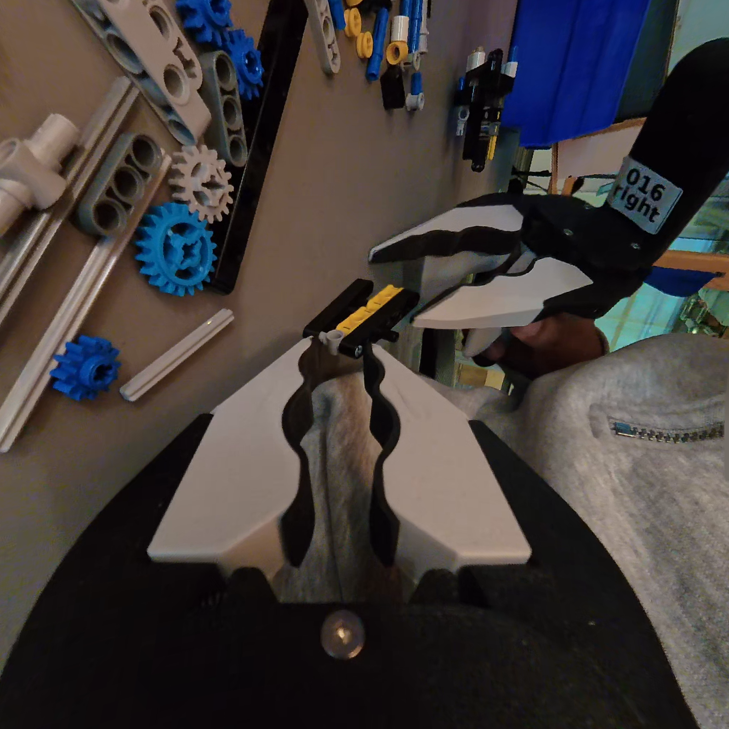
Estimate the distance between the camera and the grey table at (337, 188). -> 160 mm
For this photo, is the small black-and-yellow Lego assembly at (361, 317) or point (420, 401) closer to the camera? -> point (420, 401)
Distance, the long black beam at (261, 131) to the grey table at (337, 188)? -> 58 mm
